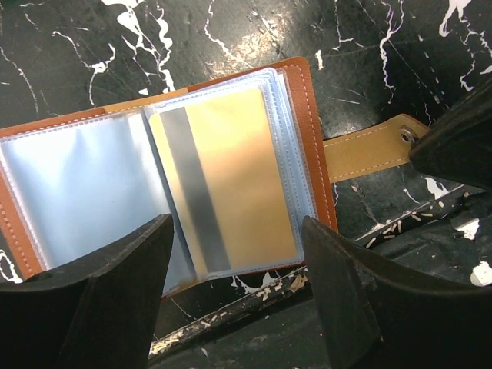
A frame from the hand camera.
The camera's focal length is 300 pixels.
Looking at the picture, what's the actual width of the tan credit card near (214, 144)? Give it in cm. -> 5.4 cm
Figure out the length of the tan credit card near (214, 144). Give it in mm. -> 84 mm
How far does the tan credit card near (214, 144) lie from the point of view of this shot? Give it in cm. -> 13.8 cm
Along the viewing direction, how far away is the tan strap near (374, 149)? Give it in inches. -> 5.6 in
